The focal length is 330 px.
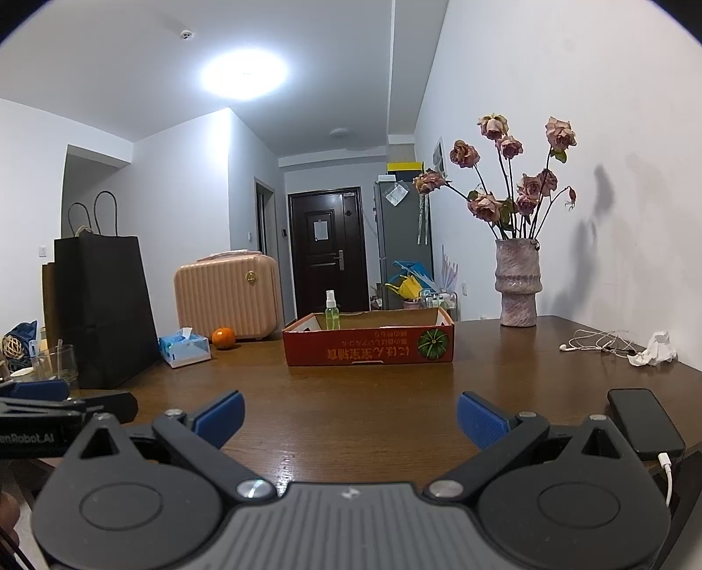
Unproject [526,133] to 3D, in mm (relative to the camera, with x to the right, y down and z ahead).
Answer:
(644, -670, 946)

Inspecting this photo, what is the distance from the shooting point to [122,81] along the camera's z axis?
1696mm

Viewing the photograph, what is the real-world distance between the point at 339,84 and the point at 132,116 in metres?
2.19

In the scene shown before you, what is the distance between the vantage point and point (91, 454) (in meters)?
0.06

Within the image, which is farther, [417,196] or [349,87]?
[417,196]

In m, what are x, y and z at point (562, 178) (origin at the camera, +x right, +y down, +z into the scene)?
(0.641, -0.415, 0.779)

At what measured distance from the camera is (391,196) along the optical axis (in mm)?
3292

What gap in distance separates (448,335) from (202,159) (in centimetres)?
331.2

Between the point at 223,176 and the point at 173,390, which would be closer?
the point at 173,390

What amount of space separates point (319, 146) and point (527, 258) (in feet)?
14.50

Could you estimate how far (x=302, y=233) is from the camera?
16.937ft

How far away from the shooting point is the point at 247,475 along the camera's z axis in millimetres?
64

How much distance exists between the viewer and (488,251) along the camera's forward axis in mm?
1623

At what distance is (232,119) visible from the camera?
2896 mm

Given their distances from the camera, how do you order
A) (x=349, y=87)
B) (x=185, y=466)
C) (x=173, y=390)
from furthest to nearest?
(x=349, y=87) → (x=173, y=390) → (x=185, y=466)

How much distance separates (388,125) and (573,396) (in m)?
3.93

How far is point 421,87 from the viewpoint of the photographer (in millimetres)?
2466
